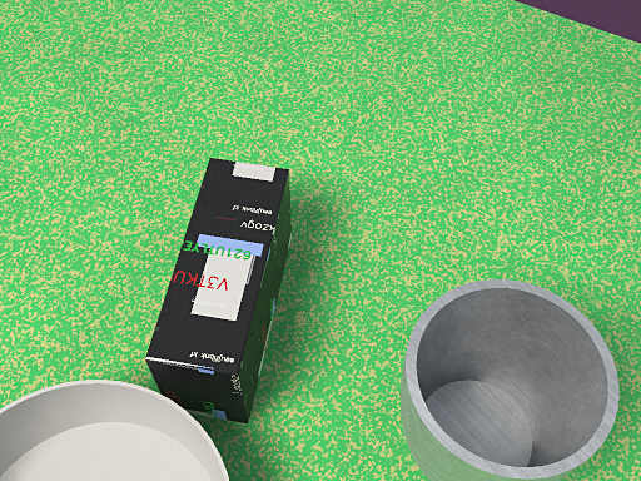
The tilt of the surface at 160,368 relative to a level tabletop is 90 deg.
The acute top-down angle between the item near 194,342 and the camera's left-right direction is 80 deg.
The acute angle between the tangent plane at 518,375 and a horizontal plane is 78 deg.
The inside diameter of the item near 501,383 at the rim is 0.067 metres.
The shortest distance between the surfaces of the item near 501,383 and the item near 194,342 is 0.060 metres.
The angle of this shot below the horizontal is 58 deg.
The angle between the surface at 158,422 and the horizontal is 78 deg.
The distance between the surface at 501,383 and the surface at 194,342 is 0.138 metres.
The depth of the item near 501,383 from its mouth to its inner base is 0.071 metres.
